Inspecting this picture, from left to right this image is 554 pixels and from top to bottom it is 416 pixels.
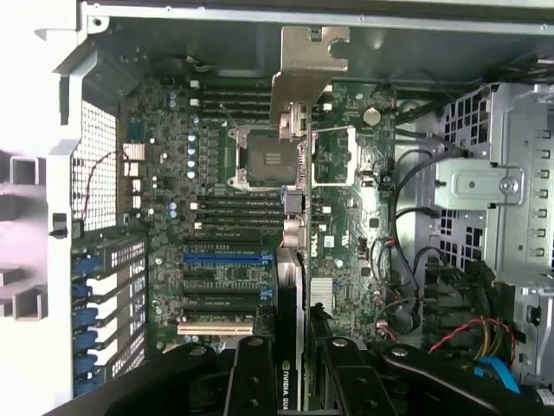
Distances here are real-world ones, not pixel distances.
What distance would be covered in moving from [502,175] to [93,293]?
387mm

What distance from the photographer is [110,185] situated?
33.8cm

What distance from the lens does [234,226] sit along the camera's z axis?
1.289 ft

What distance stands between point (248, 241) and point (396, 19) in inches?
10.13

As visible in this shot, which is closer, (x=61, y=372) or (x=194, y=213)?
(x=61, y=372)

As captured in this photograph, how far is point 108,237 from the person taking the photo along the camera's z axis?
1.071 feet

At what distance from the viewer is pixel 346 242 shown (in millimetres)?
401

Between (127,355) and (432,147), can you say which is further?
(432,147)

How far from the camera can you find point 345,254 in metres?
0.402

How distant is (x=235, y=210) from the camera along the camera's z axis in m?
0.393

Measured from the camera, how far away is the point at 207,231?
1.292 feet

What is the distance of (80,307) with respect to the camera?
28.0 cm

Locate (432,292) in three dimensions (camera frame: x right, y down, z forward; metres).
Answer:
(0.159, 0.082, 0.346)

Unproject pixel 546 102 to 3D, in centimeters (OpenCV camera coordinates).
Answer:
(24.9, -10.1, 31.1)

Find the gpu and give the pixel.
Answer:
[300, 225]

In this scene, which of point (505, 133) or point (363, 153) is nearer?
point (505, 133)

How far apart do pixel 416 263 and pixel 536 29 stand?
238 millimetres

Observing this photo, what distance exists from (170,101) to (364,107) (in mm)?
221
